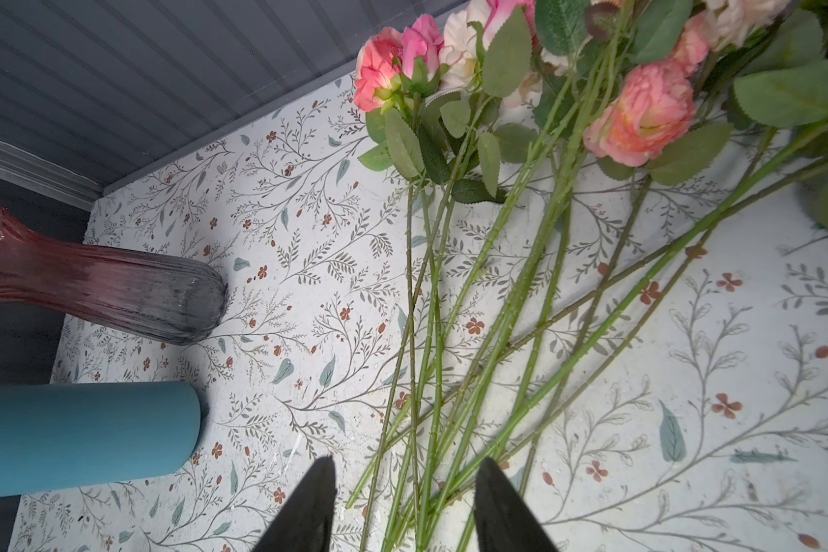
How far left or right should I steer the arm to line up with the pink bloom near 646,117? Roughly is fine. Tell me briefly. Answer: Should be 16 cm right.
How far is the coral-pink bloom near 423,42 from the end of the gripper fingers? Roughly is fine. Tell me briefly. Answer: Estimated at 36 cm.
Up or down from the gripper's aim in the wrist cam: how far to the pink bloom near 646,117? Roughly is fine. Tell me briefly. Answer: Nudge it 8 cm up.
How much more must the gripper move forward for its fingers to be level with the pink bloom near 646,117? Roughly is fine. Tell me briefly. Answer: The pink bloom near 646,117: 18 cm.
